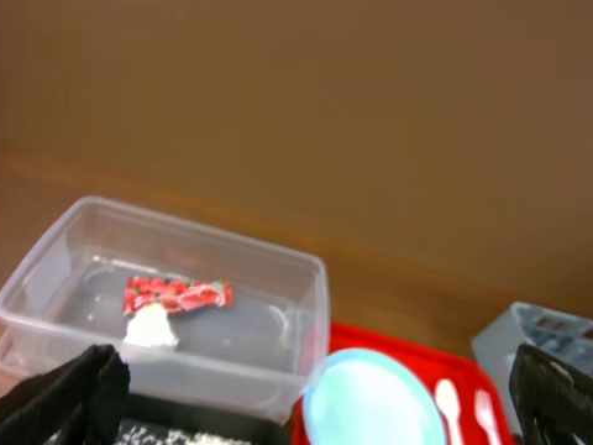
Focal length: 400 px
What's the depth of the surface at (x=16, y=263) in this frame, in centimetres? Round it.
51 centimeters
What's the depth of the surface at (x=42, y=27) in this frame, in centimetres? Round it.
56 centimeters
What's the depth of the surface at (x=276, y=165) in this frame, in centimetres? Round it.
66 centimeters
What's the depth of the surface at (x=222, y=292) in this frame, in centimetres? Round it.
55 centimeters
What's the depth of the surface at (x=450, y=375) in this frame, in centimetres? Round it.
58 centimeters
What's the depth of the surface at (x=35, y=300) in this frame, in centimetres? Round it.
43 centimeters
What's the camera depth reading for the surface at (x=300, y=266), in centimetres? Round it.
53 centimeters
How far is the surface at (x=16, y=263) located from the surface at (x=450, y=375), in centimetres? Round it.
60 centimeters
